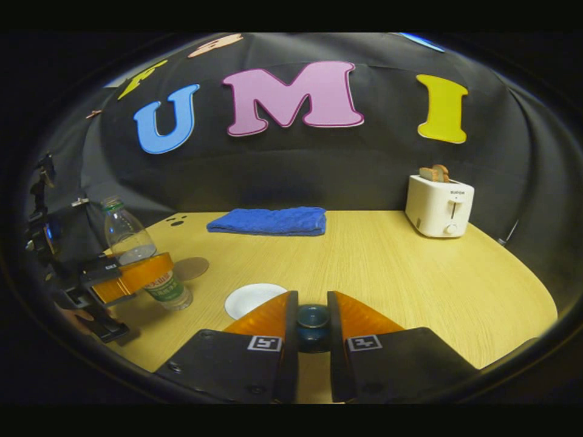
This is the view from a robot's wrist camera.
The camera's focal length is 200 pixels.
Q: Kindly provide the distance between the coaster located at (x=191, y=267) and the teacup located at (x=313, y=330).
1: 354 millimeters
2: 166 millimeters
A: 1
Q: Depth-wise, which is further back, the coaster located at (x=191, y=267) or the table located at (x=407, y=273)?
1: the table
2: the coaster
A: 2
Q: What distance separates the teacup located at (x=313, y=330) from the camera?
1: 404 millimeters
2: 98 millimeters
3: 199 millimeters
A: 2
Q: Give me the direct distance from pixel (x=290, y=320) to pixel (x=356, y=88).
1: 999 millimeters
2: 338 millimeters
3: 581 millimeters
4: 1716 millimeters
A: 3
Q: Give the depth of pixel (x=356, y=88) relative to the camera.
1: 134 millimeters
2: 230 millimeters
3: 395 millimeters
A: 3
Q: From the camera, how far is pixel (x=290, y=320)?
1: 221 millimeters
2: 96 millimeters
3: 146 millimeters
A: 2
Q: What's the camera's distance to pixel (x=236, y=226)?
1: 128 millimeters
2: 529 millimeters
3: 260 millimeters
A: 2
